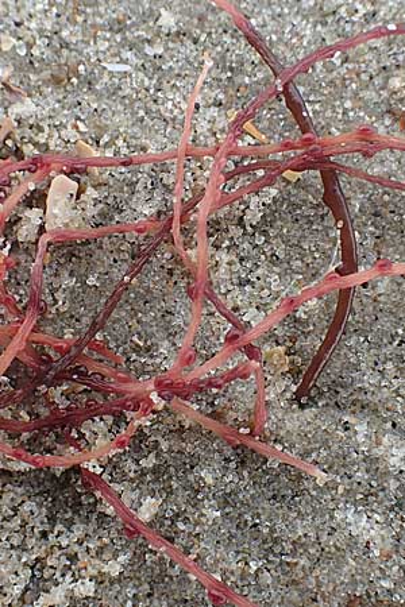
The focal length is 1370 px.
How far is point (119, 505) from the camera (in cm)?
12.8
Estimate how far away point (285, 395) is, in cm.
13.3
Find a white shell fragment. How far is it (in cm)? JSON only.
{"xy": [61, 204], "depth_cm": 13.0}
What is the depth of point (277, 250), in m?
0.13
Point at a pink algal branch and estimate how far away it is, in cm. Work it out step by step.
Position in the image: (245, 440)
Edge pixels: (170, 403), (326, 478)
Size in the image = √((326 − 170)² + (478 − 403)²) = 173 px
Physical size ≈ 1.6 cm
Distance from the camera = focal length × physical size ÷ size in the image = 1370 × 1.6 ÷ 173 = 12.7 cm
